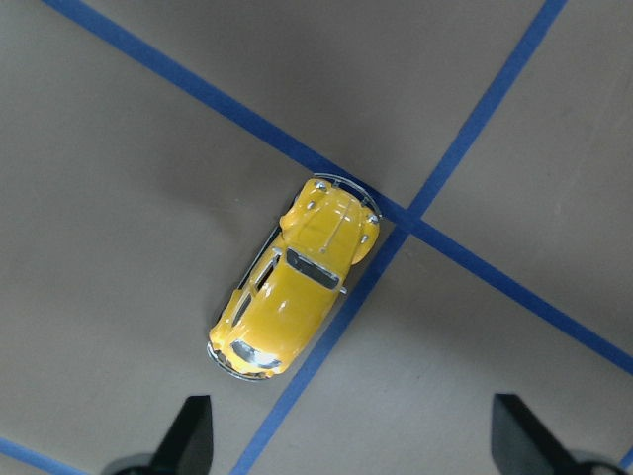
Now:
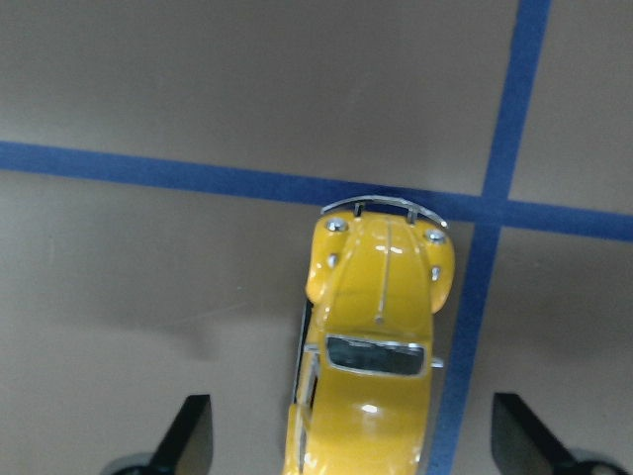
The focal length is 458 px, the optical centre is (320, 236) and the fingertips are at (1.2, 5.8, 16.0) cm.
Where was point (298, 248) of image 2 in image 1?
[286, 191]
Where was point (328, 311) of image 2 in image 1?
[295, 233]
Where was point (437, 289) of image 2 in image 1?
[360, 249]
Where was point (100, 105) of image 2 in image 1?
[205, 42]
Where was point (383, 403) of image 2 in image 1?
[305, 297]
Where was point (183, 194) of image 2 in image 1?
[231, 124]
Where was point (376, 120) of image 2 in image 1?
[368, 135]
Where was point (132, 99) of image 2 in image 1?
[227, 49]
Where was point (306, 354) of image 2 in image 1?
[269, 254]
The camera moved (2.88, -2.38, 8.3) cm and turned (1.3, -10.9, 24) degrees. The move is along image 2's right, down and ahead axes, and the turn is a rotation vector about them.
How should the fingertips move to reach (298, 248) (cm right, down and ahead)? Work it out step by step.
Match in image 1: (286, 191)
Lens distortion: small
Without the rotation = (286, 191) rotated by (-1.3, 10.9, -24) degrees = (358, 201)
Shift in x = 358 - 298 = 60 px
Pixels from centre = 358 - 320 = 38 px
Depth = (focal length × move right - pixels from centre × move ahead) / shift = (458 × 2.88 - 38 × 8.3) / 60 = (1319.04 - 315.4) / 60 = 1003.64 / 60 = 16.7 cm
Right of the camera = (x - centre x) × depth / focal length = (298 - 320) × 16.7 / 458 = -0.8 cm
Down from the camera = (y - centre y) × depth / focal length = (248 - 236) × 16.7 / 458 = 0.4 cm
Offset = (right, down, depth) - fingertips = (-0.8, 0.4, 16.7) - (1.2, 5.8, 16.0) = (-2.0, -5.4, 0.7) cm
Between the fingers? no
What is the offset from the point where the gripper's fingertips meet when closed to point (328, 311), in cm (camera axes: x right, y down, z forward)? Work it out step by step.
Match in image 1: (295, 233)
Lens distortion: small
Without the rotation = (295, 233) rotated by (-1.3, 10.9, -24) degrees = (383, 236)
Shift in y = 236 - 311 = -75 px
Pixels from centre = 236 - 236 = 0 px
Depth = (focal length × move down - pixels from centre × move ahead) / shift = (458 × (-2.38) - 0 × 8.3) / (-75) = (-1090.04 - 0) / (-75) = -1090.04 / (-75) = 14.5 cm
Right of the camera = (x - centre x) × depth / focal length = (328 - 320) × 14.5 / 458 = 0.3 cm
Down from the camera = (y - centre y) × depth / focal length = (311 - 236) × 14.5 / 458 = 2.4 cm
Offset = (right, down, depth) - fingertips = (0.3, 2.4, 14.5) - (1.2, 5.8, 16.0) = (-0.9, -3.4, -1.5) cm
Between the fingers? no
